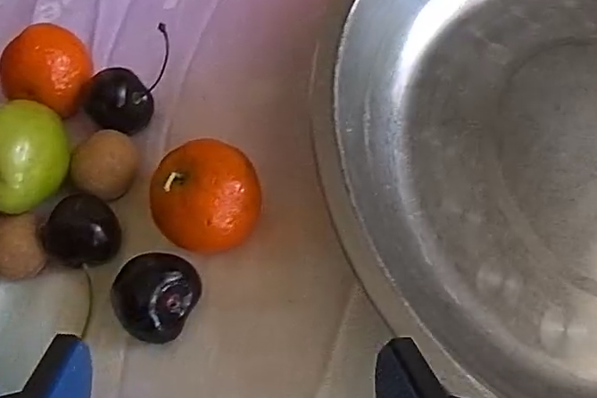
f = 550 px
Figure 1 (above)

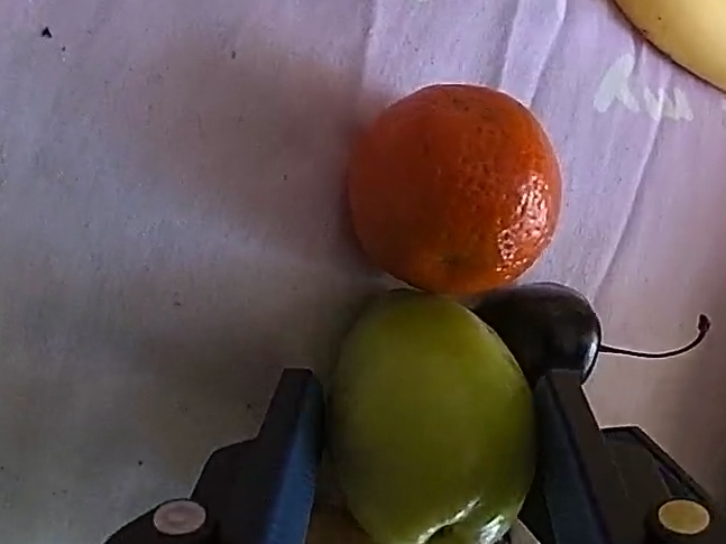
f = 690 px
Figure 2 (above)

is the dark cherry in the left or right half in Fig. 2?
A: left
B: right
B

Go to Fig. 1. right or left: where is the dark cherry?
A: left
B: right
A

